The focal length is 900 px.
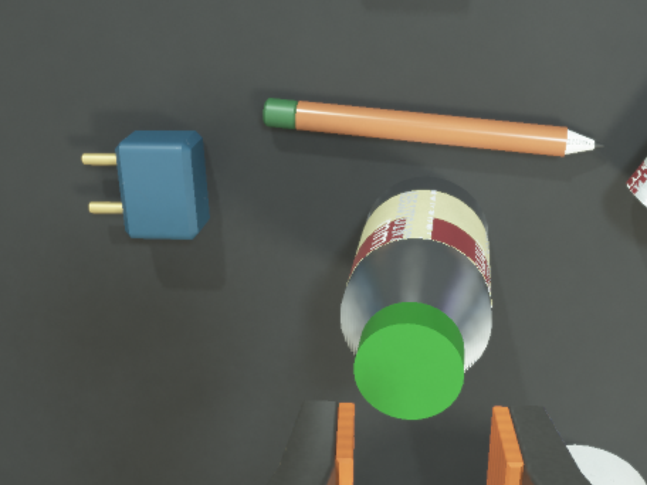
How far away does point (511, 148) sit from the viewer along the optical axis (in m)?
0.31

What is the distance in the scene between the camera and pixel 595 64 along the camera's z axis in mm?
301

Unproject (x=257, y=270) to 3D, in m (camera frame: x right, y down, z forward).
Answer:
(-0.026, 0.011, 0.351)

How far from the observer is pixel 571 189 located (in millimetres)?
319

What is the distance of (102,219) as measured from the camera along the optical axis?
0.35 meters

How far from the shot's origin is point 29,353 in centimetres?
38.3

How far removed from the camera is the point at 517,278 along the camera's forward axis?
1.101 feet

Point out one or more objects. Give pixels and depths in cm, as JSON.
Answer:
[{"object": "plug", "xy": [158, 183], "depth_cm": 32.0}, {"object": "bottle", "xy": [419, 297], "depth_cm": 25.2}, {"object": "pen", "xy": [424, 128], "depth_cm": 30.8}]

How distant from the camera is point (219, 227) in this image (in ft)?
1.14

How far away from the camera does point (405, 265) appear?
260 millimetres

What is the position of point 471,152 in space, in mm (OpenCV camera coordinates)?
(53, -32, 320)
